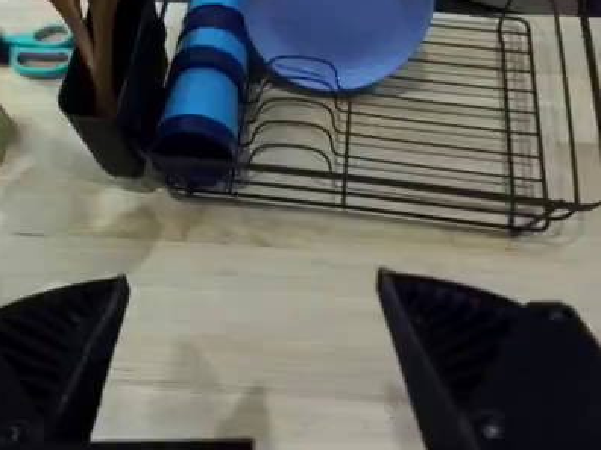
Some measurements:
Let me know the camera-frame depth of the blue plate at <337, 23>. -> 56.1 cm.
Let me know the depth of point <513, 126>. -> 61.5 cm.
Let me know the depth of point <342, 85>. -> 59.0 cm.
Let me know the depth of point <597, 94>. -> 52.2 cm.
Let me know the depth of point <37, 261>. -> 50.7 cm.
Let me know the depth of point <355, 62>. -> 58.4 cm.
